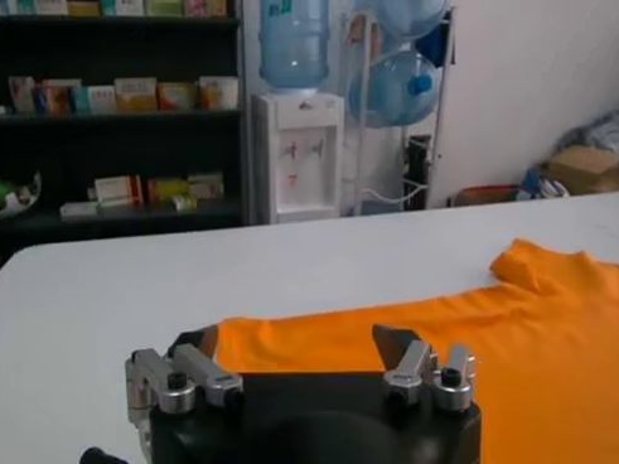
what's the real distance the shirt at pixel (531, 341) to point (248, 209) Answer: Approx. 1.44 m
Tell me the distance from the viewpoint to the shirt at pixel (531, 341). Answer: Approx. 0.40 m
Estimate the real-world distance between point (557, 155) and point (47, 58). Answer: Approx. 2.40 m
Give me the range from the camera to point (54, 111). Answer: Approx. 1.49 m
Point (557, 155) — depth? Answer: Approx. 2.26 m
